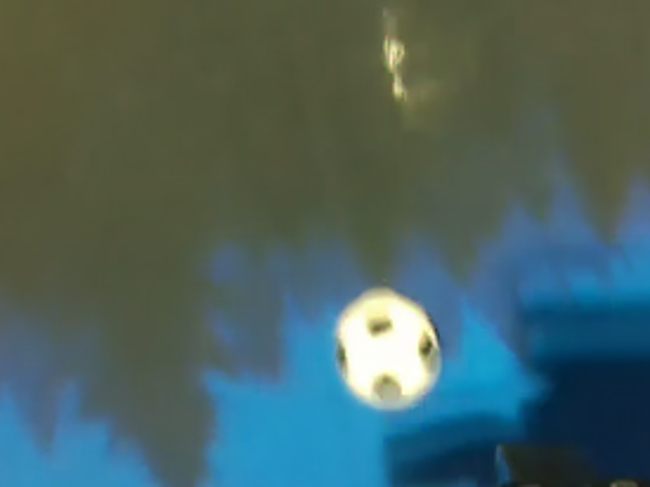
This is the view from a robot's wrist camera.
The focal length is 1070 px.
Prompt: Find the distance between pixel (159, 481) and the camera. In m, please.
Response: approximately 0.398 meters

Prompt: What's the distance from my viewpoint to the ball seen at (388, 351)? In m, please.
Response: approximately 0.356 meters

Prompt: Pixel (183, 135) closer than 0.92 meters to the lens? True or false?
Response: true

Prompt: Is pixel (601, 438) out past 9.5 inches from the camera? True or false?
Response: true

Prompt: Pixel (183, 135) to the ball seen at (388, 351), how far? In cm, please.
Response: approximately 11.0 centimeters

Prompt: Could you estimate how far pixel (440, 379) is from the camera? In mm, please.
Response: approximately 384 millimeters

